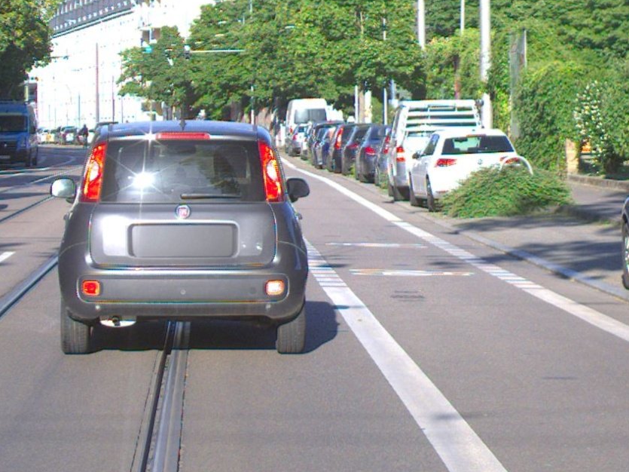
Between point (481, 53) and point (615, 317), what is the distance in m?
57.8

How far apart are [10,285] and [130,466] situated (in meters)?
12.5

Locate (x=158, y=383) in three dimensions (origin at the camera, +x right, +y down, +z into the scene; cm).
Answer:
(-90, 85, 1498)

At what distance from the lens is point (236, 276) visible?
52.1ft

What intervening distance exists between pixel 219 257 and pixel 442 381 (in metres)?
1.79

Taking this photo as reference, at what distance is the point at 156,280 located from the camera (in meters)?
15.9

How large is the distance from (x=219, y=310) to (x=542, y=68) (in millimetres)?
45701

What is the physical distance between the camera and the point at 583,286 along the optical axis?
2496 cm

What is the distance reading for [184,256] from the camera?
52.9ft

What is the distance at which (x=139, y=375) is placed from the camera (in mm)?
15496

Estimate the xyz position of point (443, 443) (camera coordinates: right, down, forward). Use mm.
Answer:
(613, 984, 12387)

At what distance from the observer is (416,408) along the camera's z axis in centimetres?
1395

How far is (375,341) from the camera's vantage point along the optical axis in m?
18.1

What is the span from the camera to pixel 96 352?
16.1m

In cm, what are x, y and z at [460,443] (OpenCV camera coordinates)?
(70, 98, 1236)

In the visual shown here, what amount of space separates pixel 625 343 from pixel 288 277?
3.25m

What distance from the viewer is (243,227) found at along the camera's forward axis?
1586 cm
